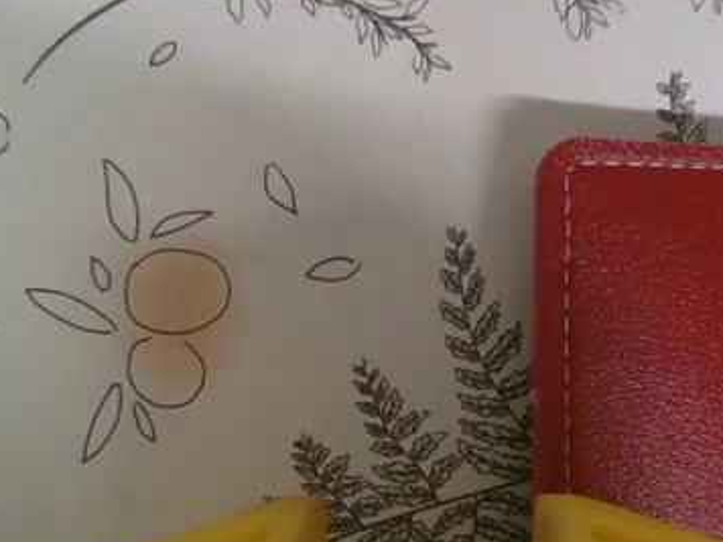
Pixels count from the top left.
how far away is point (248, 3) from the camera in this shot around 101 mm
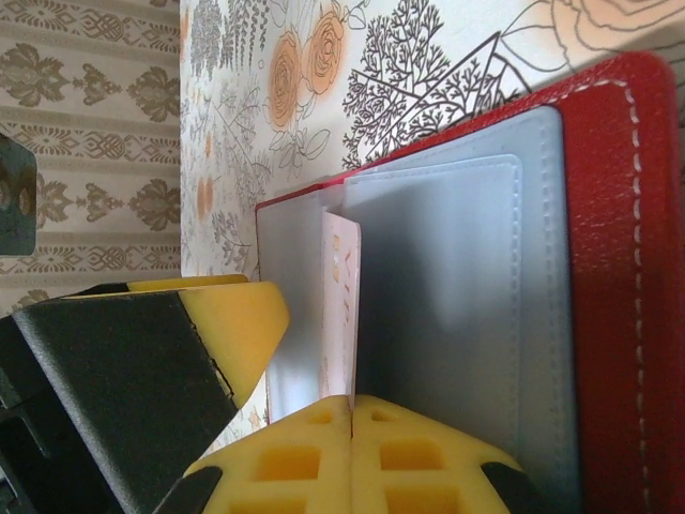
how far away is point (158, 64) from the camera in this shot around 532 mm
